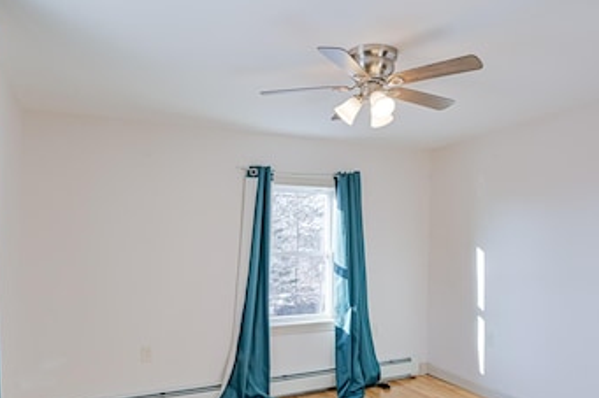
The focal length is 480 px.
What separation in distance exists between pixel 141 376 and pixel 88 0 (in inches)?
105

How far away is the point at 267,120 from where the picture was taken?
12.1 ft

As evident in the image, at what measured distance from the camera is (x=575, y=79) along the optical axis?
2762mm

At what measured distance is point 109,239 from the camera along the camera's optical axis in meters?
3.61

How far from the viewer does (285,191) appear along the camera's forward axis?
435 centimetres

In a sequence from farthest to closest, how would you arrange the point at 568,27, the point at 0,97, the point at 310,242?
the point at 310,242 → the point at 0,97 → the point at 568,27

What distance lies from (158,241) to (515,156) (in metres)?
2.90

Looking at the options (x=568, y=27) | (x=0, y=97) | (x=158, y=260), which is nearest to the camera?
(x=568, y=27)

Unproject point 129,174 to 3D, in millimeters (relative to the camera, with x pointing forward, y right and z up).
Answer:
(3729, -1280, 167)

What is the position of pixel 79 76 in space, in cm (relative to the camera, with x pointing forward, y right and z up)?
(286, -123, 68)

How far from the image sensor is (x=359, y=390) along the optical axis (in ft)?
13.3

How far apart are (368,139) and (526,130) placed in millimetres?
1309

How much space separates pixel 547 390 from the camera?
11.0 feet

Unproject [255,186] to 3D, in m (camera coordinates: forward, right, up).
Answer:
(4.07, -0.36, 0.08)

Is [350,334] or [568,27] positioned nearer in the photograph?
[568,27]

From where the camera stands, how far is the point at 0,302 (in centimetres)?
286

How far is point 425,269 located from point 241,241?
1.95 meters

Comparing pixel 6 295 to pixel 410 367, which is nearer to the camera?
pixel 6 295

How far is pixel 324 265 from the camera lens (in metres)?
4.44

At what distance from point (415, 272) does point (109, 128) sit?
9.93 feet

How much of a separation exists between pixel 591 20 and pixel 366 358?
317 centimetres

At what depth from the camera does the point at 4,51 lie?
8.44ft

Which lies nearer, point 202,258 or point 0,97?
point 0,97
